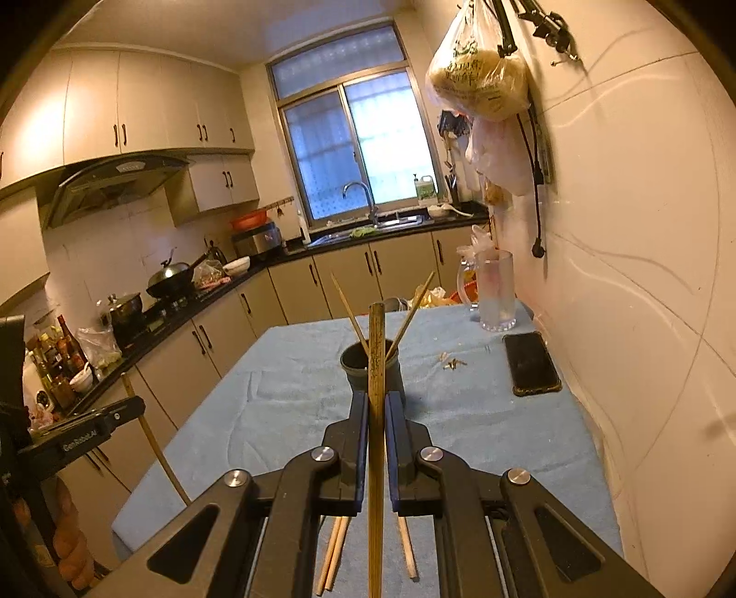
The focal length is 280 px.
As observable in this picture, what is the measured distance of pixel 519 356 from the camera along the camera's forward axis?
16.98 inches

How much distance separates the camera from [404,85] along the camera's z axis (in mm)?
1560

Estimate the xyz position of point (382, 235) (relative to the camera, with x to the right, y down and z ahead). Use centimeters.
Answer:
(5.7, -50.2, 152.7)

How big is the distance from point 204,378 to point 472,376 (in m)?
1.226

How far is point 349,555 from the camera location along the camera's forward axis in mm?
216

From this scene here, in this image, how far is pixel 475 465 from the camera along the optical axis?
288 mm

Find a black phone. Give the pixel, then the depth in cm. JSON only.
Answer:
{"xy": [531, 364], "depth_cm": 40.4}

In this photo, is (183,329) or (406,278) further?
(406,278)

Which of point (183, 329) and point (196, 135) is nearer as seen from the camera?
point (183, 329)

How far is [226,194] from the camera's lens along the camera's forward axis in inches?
65.69

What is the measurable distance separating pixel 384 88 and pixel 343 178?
0.842 metres

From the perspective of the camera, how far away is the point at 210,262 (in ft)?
5.102

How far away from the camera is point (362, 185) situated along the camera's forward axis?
1.792 metres

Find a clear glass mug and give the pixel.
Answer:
[495,290]

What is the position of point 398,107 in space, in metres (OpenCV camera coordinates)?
(0.195, -1.646, 1.669)

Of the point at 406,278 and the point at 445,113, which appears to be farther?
the point at 406,278

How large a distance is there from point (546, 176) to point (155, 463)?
1.001m

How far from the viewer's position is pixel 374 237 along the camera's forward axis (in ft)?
5.055

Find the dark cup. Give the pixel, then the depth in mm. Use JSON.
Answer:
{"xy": [392, 376], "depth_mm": 373}

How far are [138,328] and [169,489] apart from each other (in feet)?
3.573
